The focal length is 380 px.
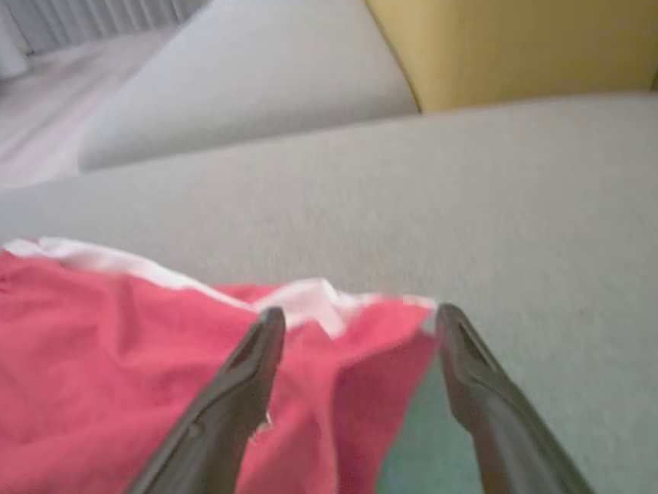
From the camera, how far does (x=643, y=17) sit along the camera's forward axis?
1.469 ft

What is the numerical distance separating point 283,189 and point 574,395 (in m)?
0.249

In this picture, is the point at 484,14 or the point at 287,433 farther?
the point at 484,14

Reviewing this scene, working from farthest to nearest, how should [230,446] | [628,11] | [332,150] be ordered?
[628,11], [332,150], [230,446]

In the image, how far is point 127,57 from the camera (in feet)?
8.986

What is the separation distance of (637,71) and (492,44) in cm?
21.1

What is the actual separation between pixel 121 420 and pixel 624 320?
0.250 metres

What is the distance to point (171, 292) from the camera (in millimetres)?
216

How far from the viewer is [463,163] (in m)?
0.314

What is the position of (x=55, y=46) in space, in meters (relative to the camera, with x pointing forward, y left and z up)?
(3.549, 2.394, 1.751)

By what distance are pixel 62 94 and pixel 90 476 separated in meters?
2.742

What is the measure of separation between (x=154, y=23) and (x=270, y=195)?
12.892ft

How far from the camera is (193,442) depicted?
6.6 cm

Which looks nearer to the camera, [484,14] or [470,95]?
[484,14]

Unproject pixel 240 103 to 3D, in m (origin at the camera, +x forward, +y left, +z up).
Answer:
(0.610, 0.135, 0.217)

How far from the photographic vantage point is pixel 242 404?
0.078 metres

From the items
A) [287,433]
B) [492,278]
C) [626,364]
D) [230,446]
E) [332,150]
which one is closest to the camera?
[230,446]

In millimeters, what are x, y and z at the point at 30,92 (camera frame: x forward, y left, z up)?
(2501, 1855, 956)

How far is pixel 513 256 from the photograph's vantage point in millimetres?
226

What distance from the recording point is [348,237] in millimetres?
261

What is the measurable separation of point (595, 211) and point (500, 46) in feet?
1.055

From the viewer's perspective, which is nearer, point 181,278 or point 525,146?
point 181,278

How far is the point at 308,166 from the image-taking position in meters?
0.348
